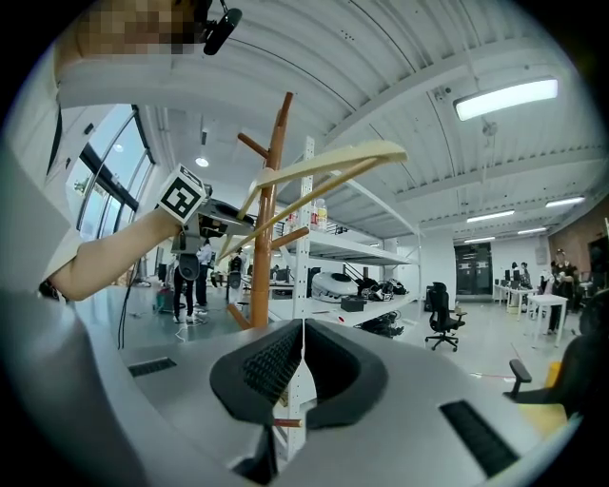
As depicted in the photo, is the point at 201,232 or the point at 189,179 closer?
the point at 189,179

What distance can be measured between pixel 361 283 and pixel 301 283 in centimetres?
104.7

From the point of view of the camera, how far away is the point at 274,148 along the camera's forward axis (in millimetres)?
295

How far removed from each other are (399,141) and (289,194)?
1716mm

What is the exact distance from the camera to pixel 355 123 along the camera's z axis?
1.15 metres

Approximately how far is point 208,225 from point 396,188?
327.9cm

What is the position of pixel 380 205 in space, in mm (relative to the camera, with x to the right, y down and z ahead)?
(625, -328, 1091)

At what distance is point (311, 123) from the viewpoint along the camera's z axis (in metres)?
1.37

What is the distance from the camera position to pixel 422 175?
6.542ft

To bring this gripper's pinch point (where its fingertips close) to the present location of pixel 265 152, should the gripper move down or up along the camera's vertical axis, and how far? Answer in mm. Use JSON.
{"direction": "up", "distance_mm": 268}

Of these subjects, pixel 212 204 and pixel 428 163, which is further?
pixel 428 163

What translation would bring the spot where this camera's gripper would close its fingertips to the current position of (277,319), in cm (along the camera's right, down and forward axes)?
(-14.2, 34.9, 62.2)

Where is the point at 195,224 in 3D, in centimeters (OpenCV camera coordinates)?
(-19.4, -3.7, 21.9)

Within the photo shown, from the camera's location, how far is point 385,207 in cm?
114.0

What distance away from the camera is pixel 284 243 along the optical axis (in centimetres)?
28.1

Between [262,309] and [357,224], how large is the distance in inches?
65.43

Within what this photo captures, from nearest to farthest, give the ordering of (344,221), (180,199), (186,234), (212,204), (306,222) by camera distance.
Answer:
(180,199) → (186,234) → (212,204) → (306,222) → (344,221)

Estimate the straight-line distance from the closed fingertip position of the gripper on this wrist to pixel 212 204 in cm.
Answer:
28.1

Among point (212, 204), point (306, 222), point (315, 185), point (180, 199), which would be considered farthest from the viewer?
point (315, 185)

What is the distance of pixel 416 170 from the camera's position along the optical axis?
1.92m

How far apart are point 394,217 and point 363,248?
2.512 feet

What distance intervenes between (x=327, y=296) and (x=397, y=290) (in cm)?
107.8

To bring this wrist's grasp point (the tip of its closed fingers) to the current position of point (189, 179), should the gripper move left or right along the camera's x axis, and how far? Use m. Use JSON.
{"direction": "left", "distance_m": 0.185}

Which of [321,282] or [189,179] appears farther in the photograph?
[321,282]

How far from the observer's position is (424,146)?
140.0cm

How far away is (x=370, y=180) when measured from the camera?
7.899ft

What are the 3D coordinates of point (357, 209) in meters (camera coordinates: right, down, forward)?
(0.498, -0.339, 1.295)
